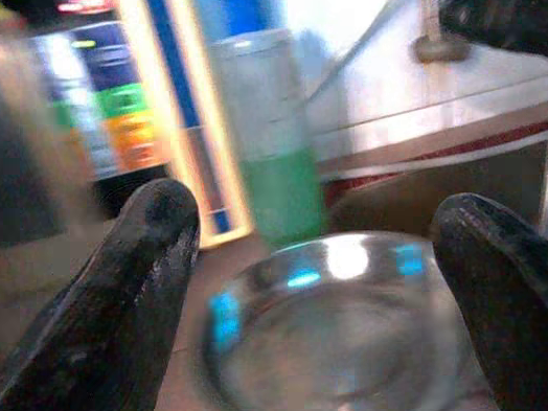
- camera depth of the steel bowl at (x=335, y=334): 0.257 metres
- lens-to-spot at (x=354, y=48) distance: 0.508 metres
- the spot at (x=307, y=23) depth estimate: 0.486 metres
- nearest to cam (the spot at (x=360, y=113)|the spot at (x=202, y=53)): the spot at (x=202, y=53)
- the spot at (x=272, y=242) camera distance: 0.366 metres
